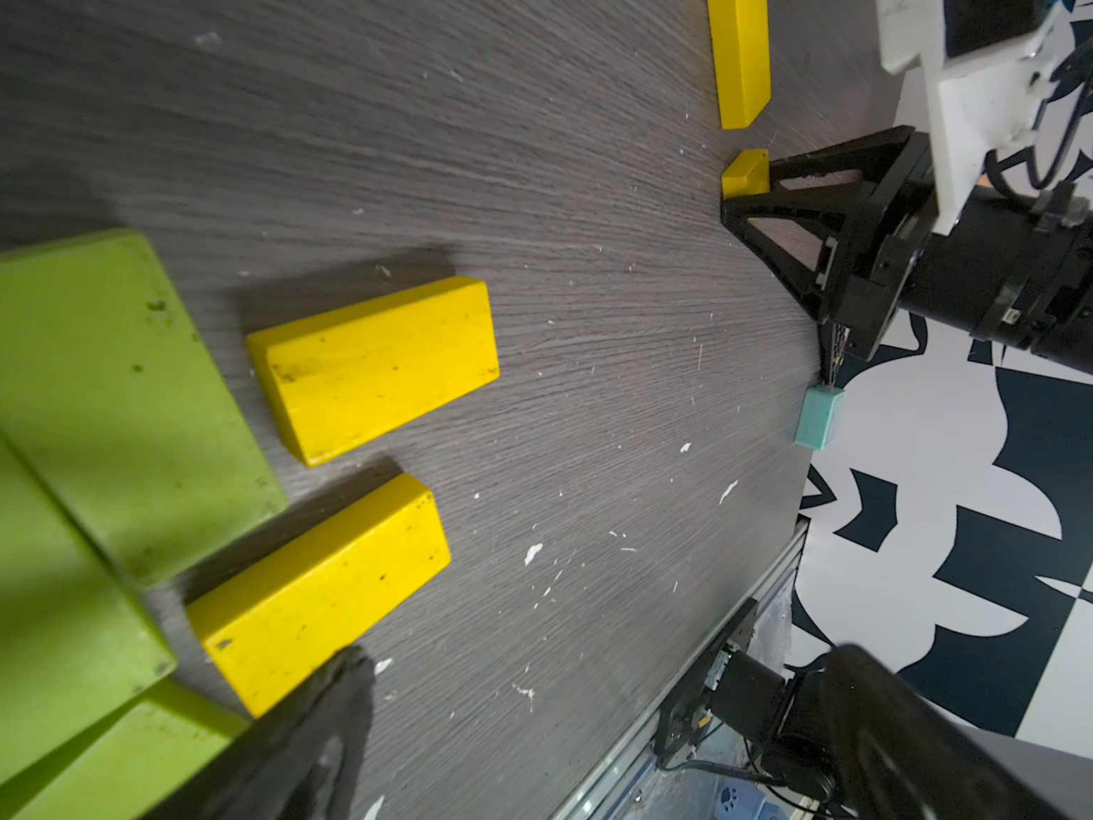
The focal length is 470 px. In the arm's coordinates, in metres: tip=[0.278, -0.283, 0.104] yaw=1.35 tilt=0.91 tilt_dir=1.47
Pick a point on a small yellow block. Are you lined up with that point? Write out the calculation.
Small yellow block: pixel (303, 604)
Going straight down, the gripper lands at: (392, 532)
Gap right in the image ≈ -0.025 m
Gap up in the image ≈ -0.006 m
Image right, in the arm's axes = (cos(yaw), sin(yaw)) = (cos(1.35), sin(1.35)) = (0.219, 0.976)
Image up, in the arm's axes = (-sin(yaw), cos(yaw)) = (-0.976, 0.219)
Move = gap right × image right + gap up × image up = -0.025 × (0.219, 0.976) + (-0.006) × (-0.976, 0.219) = (0.000, -0.026) m
Goal = tip + move = (0.278, -0.283) + (0.000, -0.026) = (0.278, -0.309) m
Distance to move = √(0.000² + (-0.026)²) = 0.026 m
Lined up (within 0.02 m)? 0.026 ≥ 0.02, so no
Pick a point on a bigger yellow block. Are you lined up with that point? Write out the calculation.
Bigger yellow block: pixel (740, 33)
Going straight down, the gripper lands at: (392, 532)
Gap right in the image ≈ 0.189 m
Gap up in the image ≈ 0.151 m
Image right, in the arm's axes = (cos(yaw), sin(yaw)) = (cos(1.35), sin(1.35)) = (0.219, 0.976)
Image up, in the arm's axes = (-sin(yaw), cos(yaw)) = (-0.976, 0.219)
Move = gap right × image right + gap up × image up = 0.189 × (0.219, 0.976) + 0.151 × (-0.976, 0.219) = (-0.106, 0.218) m
Goal = tip + move = (0.278, -0.283) + (-0.106, 0.218) = (0.172, -0.065) m
Distance to move = √((-0.106)² + 0.218²) = 0.242 m
Lined up (within 0.02 m)? 0.242 ≥ 0.02, so no
